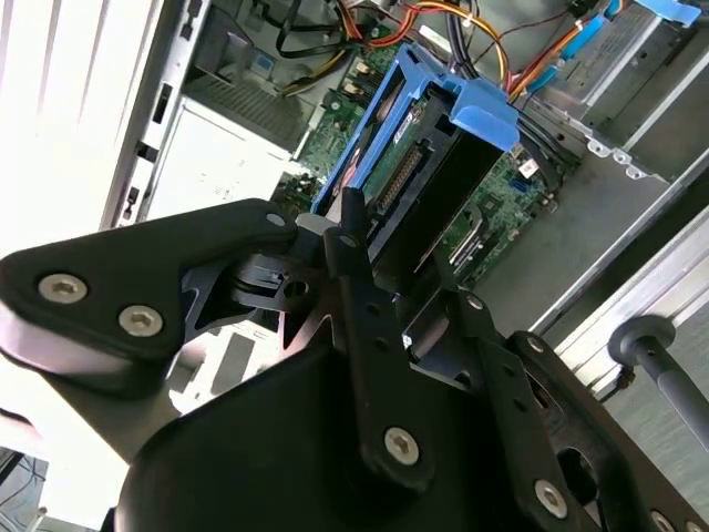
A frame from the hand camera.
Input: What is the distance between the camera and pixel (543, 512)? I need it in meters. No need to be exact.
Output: approximately 0.07 meters
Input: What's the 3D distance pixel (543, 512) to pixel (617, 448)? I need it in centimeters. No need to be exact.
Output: approximately 4 centimeters
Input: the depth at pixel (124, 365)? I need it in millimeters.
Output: approximately 64 millimeters
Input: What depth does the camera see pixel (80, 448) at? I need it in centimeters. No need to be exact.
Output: approximately 6 centimeters
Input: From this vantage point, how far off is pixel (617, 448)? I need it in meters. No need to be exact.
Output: approximately 0.09 meters
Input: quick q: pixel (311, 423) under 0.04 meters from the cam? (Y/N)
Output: N
